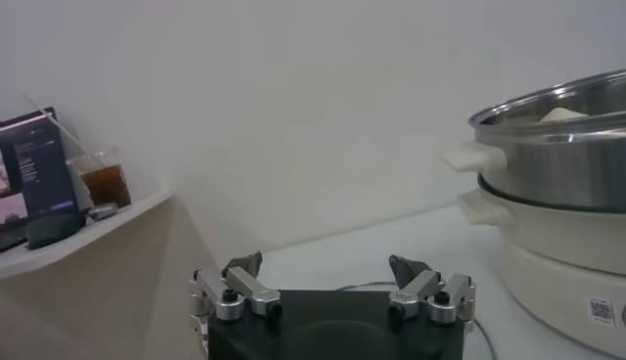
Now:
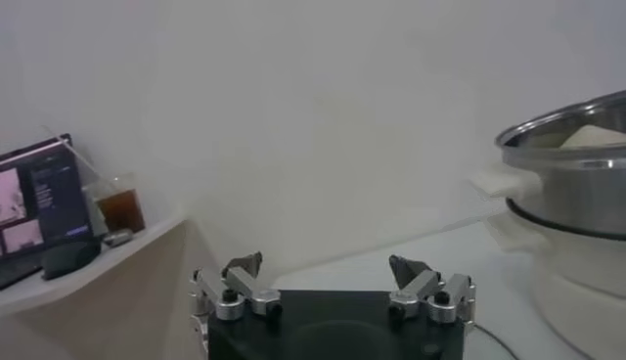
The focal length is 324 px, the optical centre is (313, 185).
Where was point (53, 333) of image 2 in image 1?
[39, 306]
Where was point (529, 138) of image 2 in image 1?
[503, 120]
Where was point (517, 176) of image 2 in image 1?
[484, 152]
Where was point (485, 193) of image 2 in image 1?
[452, 166]
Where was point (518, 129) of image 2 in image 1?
[493, 111]
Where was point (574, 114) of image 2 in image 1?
[546, 98]
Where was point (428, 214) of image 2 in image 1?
[410, 196]
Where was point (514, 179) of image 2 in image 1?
[481, 154]
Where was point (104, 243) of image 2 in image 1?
[89, 216]
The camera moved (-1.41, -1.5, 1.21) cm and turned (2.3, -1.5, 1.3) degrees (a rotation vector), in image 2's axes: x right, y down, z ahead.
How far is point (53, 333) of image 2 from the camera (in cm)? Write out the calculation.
Same point in image 1: (39, 306)
Lens distortion: small
Without the rotation = (39, 306) rotated by (-2.3, 1.5, -1.3) degrees = (52, 324)
Disparity in y = 324 - 333 = -9 px, too small to triangulate
Depth by eye ~ 82.3 cm
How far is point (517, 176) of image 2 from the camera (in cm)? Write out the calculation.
Same point in image 1: (484, 152)
Lens distortion: small
Without the rotation = (484, 152) rotated by (-2.3, 1.5, -1.3) degrees = (494, 161)
Disparity in x = 494 - 517 = -23 px
Pixels from centre = 494 - 313 = 181 px
Depth = (focal length * move right - pixels from centre * move ahead) / disparity = (324 * (-1.41) - 181 * 1.21) / (-23) = (-456.84 - 219.01) / (-23) = -675.85 / (-23) = 29.4 cm
